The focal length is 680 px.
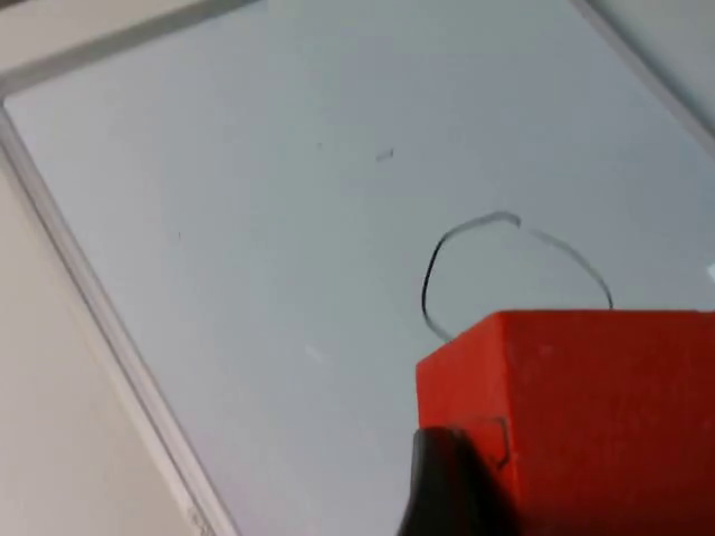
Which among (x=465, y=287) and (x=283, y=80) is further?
(x=283, y=80)

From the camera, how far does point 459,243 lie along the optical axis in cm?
39.1

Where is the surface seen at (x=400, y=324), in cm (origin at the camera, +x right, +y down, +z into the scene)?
(2.1, 2.4, 36.8)

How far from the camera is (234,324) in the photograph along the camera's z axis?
0.360 metres

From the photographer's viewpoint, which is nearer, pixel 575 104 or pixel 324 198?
pixel 324 198

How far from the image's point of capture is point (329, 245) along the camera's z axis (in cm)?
38.3

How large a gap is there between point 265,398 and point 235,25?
9.58 inches

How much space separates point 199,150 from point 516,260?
0.194 meters

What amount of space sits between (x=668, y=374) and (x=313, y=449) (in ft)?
0.846

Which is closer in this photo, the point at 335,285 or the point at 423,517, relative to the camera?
the point at 423,517

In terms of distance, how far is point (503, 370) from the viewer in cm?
10.0

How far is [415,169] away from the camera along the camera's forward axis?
1.341 feet

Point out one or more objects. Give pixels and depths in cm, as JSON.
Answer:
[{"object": "red cube", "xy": [580, 419], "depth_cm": 9.7}, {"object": "circle", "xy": [508, 275], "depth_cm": 38.7}]

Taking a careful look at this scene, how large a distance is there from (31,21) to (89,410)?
0.827 feet

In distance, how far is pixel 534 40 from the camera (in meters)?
0.462

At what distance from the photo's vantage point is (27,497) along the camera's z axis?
320 millimetres

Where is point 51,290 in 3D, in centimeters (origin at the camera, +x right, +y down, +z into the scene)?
(-16.1, 0.5, 36.0)

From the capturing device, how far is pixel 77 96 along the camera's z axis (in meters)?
0.407
